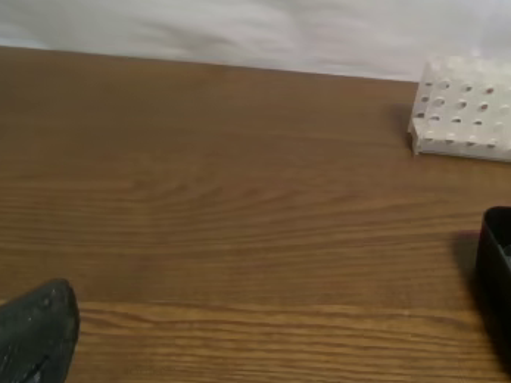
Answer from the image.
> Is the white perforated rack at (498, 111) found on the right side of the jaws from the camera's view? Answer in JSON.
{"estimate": true}
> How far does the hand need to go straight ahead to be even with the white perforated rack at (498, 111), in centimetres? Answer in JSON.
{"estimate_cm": 36.9}
